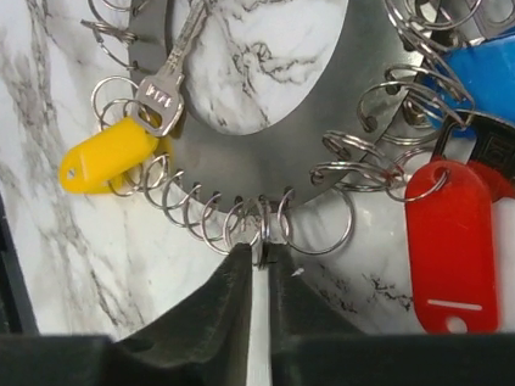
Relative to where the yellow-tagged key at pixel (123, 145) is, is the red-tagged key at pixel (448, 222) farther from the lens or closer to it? closer
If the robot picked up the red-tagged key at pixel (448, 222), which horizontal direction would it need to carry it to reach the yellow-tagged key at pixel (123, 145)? left
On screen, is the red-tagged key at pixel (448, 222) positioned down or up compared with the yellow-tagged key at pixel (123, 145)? down
